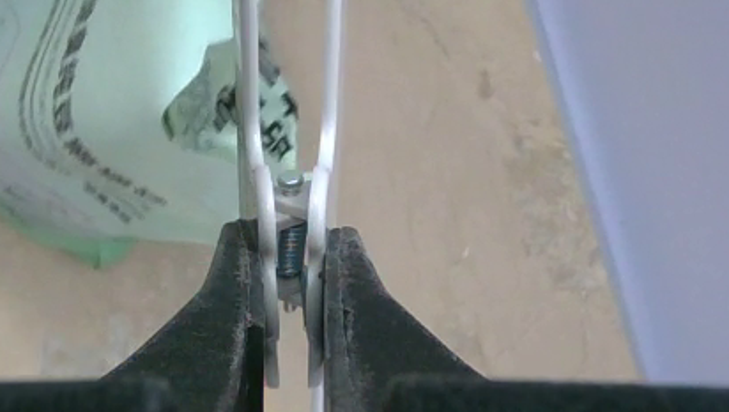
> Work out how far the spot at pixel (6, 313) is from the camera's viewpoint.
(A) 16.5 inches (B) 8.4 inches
A
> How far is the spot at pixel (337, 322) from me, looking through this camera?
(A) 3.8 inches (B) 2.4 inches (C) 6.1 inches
A
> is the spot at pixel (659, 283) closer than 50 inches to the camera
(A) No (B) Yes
B
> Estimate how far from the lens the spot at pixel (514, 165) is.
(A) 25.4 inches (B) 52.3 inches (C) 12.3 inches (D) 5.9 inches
A
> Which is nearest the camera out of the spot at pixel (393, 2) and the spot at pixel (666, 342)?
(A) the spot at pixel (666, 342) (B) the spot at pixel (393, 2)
B
